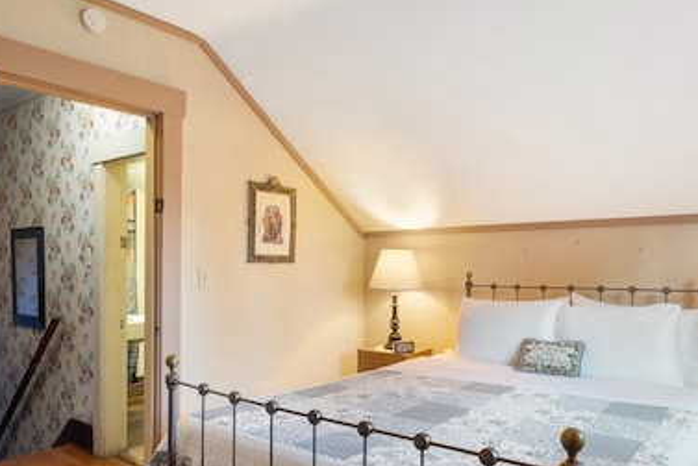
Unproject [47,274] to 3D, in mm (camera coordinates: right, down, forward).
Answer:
(-2181, 314, 4110)

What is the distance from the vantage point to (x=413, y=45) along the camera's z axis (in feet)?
8.89

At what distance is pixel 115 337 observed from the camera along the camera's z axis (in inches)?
143

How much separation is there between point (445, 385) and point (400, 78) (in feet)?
5.14

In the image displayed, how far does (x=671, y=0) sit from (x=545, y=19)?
0.46 meters

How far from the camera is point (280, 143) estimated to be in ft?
12.1

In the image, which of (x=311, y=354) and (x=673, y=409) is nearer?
(x=673, y=409)

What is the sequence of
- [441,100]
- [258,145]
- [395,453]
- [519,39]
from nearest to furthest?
[395,453]
[519,39]
[441,100]
[258,145]

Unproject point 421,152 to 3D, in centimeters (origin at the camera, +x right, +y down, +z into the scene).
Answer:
(44, -48, 336)

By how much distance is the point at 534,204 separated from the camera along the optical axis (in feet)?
11.0

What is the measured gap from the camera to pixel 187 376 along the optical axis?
9.92 ft

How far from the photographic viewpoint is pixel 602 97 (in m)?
2.56

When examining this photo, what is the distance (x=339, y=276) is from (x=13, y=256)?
259 cm

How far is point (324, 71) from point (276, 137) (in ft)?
2.34

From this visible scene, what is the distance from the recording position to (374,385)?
8.30ft

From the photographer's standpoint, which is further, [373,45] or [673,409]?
[373,45]

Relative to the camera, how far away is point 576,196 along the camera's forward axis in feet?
10.4

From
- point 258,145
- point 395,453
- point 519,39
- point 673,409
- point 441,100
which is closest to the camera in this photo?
point 395,453

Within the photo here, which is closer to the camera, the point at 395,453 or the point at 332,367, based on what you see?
the point at 395,453

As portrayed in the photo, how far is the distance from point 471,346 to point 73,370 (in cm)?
268

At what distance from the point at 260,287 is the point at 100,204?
3.79ft

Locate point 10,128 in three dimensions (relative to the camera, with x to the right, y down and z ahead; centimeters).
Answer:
(-268, -81, 459)

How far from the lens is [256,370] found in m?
3.43
